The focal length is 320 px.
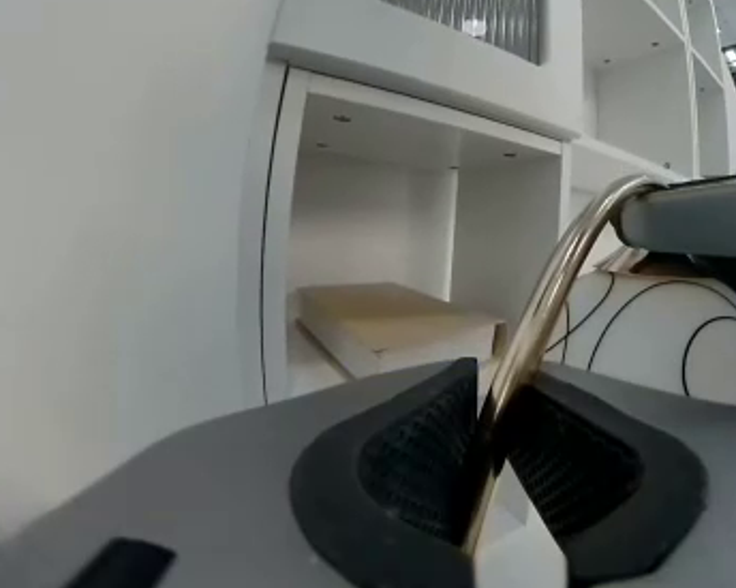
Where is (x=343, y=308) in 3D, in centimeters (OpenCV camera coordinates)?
(-2.6, 1.6, 36.2)

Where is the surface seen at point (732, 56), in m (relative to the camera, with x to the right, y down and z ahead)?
(4.188, -2.656, 1.458)

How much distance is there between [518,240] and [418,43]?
0.248 m

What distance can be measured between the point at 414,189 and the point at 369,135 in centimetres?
18.2

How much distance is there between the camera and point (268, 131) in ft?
0.659

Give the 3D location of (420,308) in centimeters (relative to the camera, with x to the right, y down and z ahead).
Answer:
(5.8, 1.8, 37.4)

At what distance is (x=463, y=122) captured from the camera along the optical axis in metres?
0.234

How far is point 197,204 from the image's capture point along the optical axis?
20.1 cm

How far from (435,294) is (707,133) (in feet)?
2.631

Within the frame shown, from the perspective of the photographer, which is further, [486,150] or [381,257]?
[381,257]

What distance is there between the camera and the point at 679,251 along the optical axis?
3.76 inches

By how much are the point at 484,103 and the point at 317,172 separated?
0.863 ft

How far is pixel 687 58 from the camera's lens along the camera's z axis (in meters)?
0.299

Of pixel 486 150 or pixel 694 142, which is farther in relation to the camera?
pixel 694 142

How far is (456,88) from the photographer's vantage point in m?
0.209

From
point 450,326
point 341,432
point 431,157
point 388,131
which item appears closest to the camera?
point 341,432

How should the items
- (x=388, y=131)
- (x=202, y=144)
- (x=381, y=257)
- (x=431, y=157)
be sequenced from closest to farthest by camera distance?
(x=202, y=144) → (x=388, y=131) → (x=431, y=157) → (x=381, y=257)

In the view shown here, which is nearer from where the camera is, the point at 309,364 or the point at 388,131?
the point at 388,131

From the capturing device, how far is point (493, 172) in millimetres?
382

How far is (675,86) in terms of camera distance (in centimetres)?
34.2

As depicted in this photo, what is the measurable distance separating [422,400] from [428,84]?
0.717 ft

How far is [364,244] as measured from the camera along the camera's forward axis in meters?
0.474

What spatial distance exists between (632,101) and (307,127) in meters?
0.673
